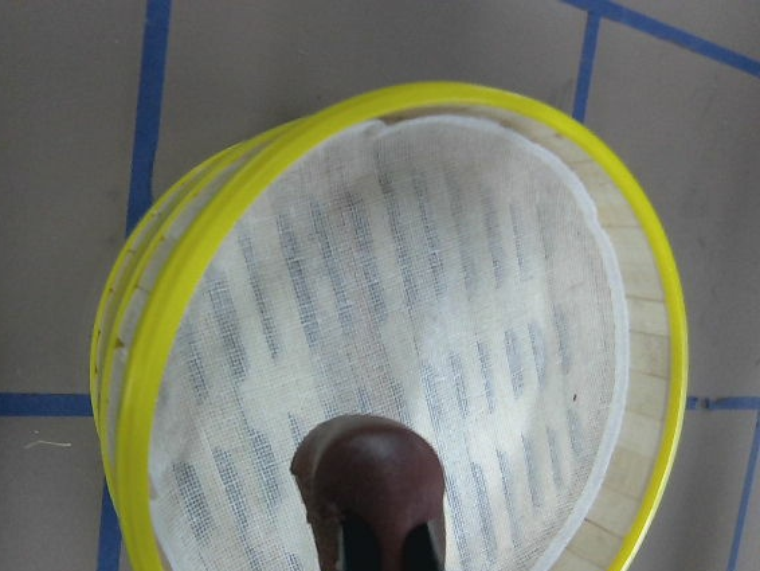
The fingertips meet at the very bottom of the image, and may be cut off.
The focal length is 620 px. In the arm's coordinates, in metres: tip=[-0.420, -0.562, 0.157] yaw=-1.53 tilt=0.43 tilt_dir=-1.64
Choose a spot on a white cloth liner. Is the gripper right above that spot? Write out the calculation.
White cloth liner: pixel (438, 296)
Spot straight below the gripper: (280, 452)
Error right in the image ~ 0.069 m
Error up in the image ~ 0.054 m
Image right, in the arm's axes = (cos(yaw), sin(yaw)) = (cos(-1.53), sin(-1.53)) = (0.041, -0.999)
Image up, in the arm's axes = (-sin(yaw), cos(yaw)) = (0.999, 0.041)
Move = error right * image right + error up * image up = 0.069 * (0.041, -0.999) + 0.054 * (0.999, 0.041) = (0.057, -0.067) m
New position = tip + move = (-0.420, -0.562) + (0.057, -0.067) = (-0.363, -0.629) m
Length of the move = sqrt(0.057**2 + (-0.067)**2) = 0.088 m
Lined up (within 0.02 m)? 0.088 >= 0.02, so no
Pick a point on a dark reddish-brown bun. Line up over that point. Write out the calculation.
Dark reddish-brown bun: pixel (365, 485)
Spot straight below the gripper: (280, 452)
Error right in the image ~ -0.011 m, after correcting for the viewing angle (in raw pixels, the point is right of the landing spot)
Error up in the image ~ 0.024 m, after correcting for the viewing angle (in raw pixels, the point is below the landing spot)
Image right, in the arm's axes = (cos(yaw), sin(yaw)) = (cos(-1.53), sin(-1.53)) = (0.041, -0.999)
Image up, in the arm's axes = (-sin(yaw), cos(yaw)) = (0.999, 0.041)
Move = error right * image right + error up * image up = -0.011 * (0.041, -0.999) + 0.024 * (0.999, 0.041) = (0.024, 0.012) m
New position = tip + move = (-0.420, -0.562) + (0.024, 0.012) = (-0.396, -0.550) m
Length of the move = sqrt(0.024**2 + 0.012**2) = 0.027 m
Lined up to begin with (within 0.02 m)? 0.027 >= 0.02, so no
